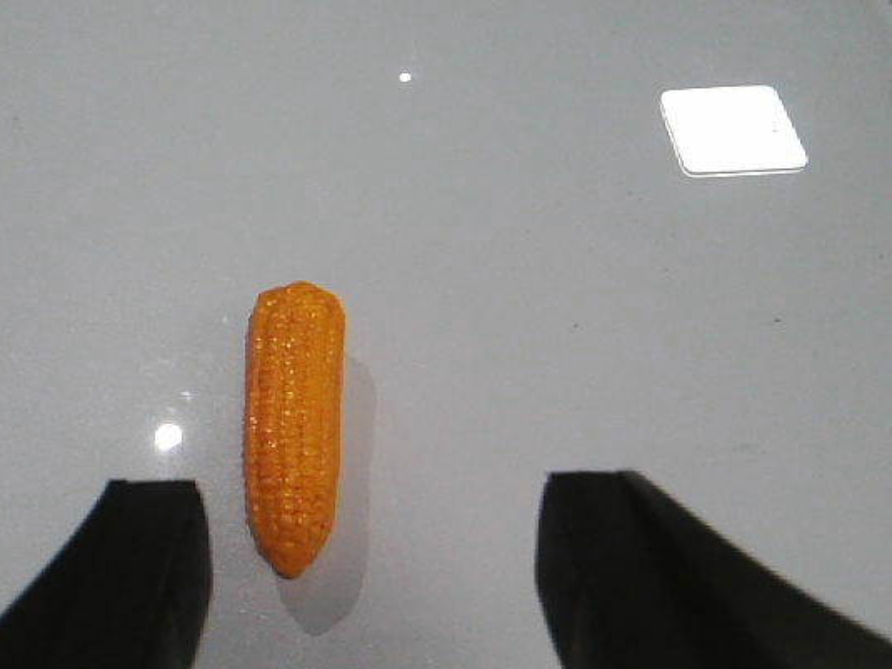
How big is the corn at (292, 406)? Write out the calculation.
Actual span ≈ 13.4 cm
Edge pixels: (287, 578), (297, 282)
Apparent span = √((297 - 287)² + (578 - 282)²) = 296 px
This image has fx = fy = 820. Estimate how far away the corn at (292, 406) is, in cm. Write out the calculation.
Depth = focal length × actual span / apparent span = 820 × 13.4 / 296 = 37.1 cm
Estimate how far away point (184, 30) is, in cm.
57.9
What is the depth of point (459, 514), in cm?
35.9
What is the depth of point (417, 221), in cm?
46.3
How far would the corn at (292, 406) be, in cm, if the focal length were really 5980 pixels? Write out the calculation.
Depth = focal length × actual span / apparent span = 5980 × 13.4 / 296 = 270.7 cm
